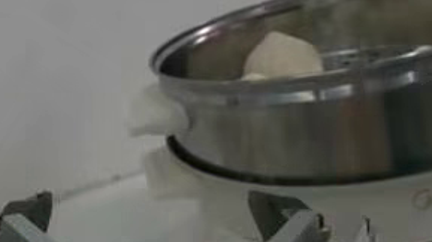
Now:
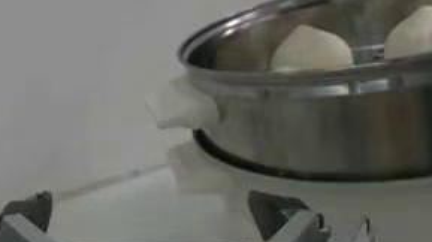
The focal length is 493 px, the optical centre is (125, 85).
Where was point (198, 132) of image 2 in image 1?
[170, 138]
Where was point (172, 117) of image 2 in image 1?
[146, 123]
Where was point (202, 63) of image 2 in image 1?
[173, 72]
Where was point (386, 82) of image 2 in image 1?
[349, 88]
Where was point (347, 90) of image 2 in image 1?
[312, 96]
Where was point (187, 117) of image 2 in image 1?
[160, 124]
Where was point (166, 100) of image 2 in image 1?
[138, 108]
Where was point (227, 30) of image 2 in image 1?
[199, 38]
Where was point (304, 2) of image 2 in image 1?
[276, 8]
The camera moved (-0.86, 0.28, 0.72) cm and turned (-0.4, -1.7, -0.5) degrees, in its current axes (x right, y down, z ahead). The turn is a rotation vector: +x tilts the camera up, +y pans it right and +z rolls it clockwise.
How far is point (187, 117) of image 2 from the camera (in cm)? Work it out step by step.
Same point in image 1: (160, 124)
Lens distortion: small
Corrected for the turn = (160, 124) rotated by (0.4, 1.7, 0.5) degrees = (174, 121)
Disparity in x = 174 - 187 = -13 px
Pixels from centre = 174 - 125 = 49 px
Depth = (focal length * move right - pixels from centre * move ahead) / disparity = (493 * (-0.86) - 49 * 0.72) / (-13) = (-423.98 - 35.28) / (-13) = -459.26 / (-13) = 35.3 cm
